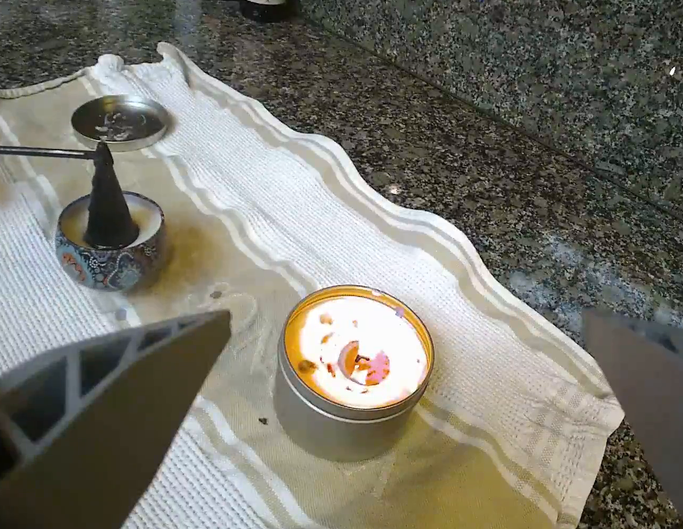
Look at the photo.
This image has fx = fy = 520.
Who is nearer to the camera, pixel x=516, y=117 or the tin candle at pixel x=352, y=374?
tin candle at pixel x=352, y=374
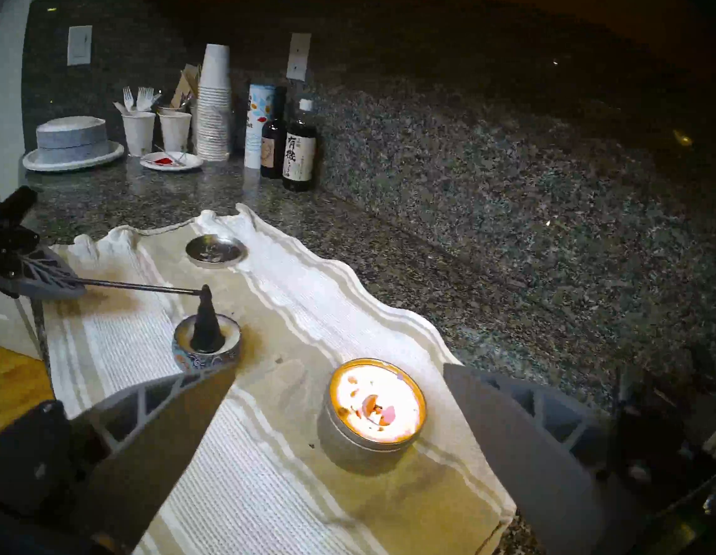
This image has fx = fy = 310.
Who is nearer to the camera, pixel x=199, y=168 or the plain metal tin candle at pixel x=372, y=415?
plain metal tin candle at pixel x=372, y=415
